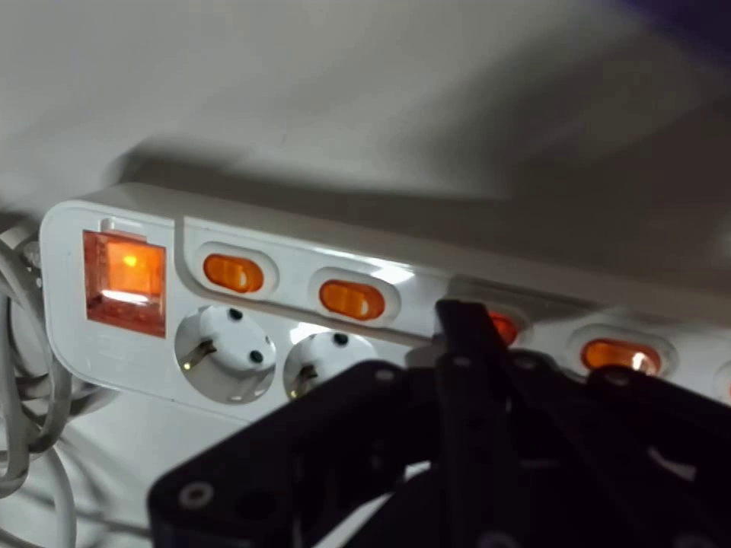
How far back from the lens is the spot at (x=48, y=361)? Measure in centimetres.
23.3 cm.
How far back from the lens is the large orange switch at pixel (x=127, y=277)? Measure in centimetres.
19.8 cm.
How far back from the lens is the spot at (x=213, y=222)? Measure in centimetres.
18.7 cm.
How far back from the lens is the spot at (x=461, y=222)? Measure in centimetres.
20.4 cm.
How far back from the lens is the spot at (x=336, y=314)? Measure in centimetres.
18.6 cm.
